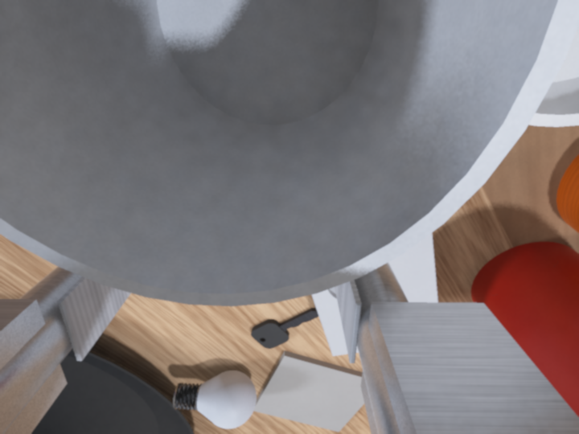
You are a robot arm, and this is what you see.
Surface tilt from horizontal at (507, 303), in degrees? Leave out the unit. 87
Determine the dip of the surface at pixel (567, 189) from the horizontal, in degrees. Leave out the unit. 90
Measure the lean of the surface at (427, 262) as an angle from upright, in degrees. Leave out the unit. 90
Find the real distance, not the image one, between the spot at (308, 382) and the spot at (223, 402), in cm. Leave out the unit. 6
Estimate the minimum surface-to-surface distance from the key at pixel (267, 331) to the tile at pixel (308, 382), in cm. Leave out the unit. 1
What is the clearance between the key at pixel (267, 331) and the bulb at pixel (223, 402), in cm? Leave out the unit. 3
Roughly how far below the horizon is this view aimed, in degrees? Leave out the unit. 59
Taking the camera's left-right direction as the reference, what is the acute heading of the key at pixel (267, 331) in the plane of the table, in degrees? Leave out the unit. 37
